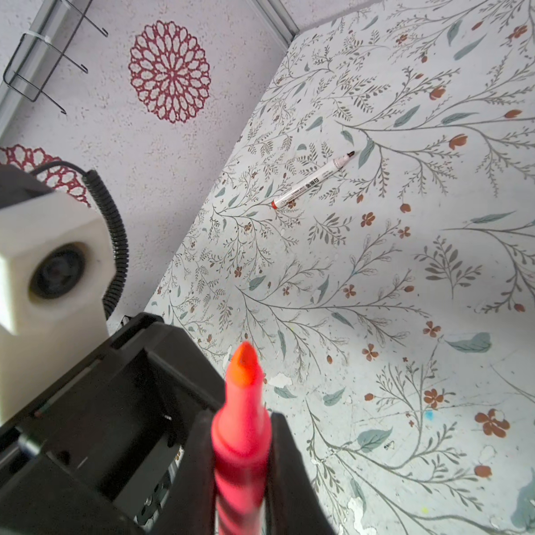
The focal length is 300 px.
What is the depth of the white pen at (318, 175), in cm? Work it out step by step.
Actual size ≈ 12.9 cm
Edges: (272, 207), (354, 151)
Apparent size = √((354 − 272)² + (207 − 151)²) = 99 px
Depth = focal length × actual size ÷ apparent size = 300 × 12.9 ÷ 99 = 39.1 cm
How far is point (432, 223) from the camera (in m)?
0.280
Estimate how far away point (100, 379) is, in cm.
12.4
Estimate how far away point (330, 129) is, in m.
0.437
